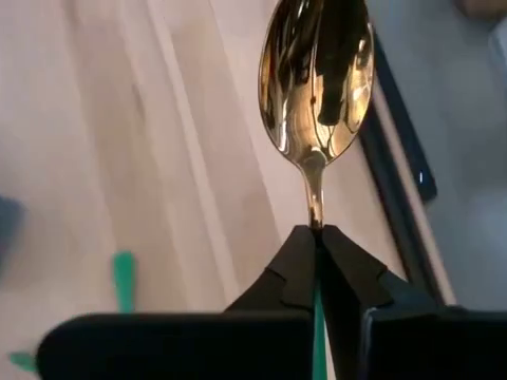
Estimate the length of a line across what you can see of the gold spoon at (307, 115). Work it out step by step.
Physical span ≈ 3.1 cm
Edge pixels: (261, 115), (363, 115)
Span in pixels = 363 − 261 = 102 px
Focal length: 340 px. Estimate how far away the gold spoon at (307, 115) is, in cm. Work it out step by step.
Depth = focal length × physical span ÷ span in pixels = 340 × 3.1 ÷ 102 = 10.3 cm
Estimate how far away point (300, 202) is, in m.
0.325
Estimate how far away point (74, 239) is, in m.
0.308
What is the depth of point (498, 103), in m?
1.312
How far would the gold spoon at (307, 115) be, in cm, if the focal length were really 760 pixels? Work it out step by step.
Depth = focal length × physical span ÷ span in pixels = 760 × 3.1 ÷ 102 = 23.1 cm
